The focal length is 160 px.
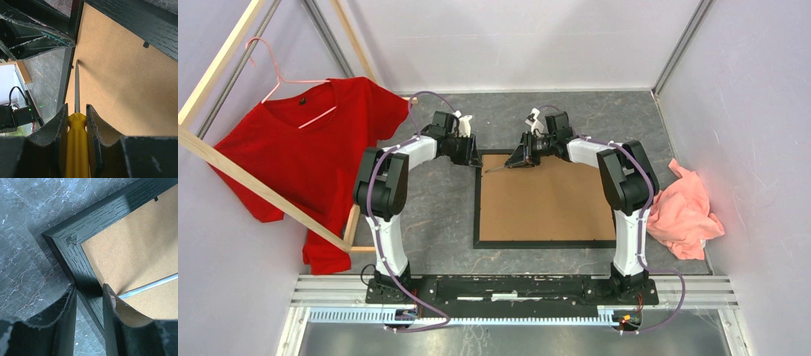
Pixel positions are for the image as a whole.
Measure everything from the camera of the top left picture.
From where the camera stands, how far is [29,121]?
55.5cm

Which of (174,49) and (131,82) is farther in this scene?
(131,82)

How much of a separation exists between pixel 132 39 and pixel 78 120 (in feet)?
0.265

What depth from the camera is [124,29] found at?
0.467 feet

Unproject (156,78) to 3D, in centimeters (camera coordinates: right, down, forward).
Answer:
(5.1, -0.8, 12.5)

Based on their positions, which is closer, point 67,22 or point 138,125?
point 138,125

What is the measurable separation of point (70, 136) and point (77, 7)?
0.146 meters

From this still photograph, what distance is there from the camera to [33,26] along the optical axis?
170 mm

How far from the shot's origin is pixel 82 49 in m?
0.201

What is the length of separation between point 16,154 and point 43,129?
58 millimetres

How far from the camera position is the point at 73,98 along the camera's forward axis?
10.01 inches

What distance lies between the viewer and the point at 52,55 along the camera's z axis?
0.338 meters

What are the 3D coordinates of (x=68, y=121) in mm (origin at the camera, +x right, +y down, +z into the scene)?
(-15, 24, 117)

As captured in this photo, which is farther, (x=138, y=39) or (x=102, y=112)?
(x=102, y=112)

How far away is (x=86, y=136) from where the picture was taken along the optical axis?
0.371ft

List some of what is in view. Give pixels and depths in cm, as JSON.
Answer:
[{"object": "screwdriver", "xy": [76, 141], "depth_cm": 10.8}]

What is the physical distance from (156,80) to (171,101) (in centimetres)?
1.8

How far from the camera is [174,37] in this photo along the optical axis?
10.7 centimetres
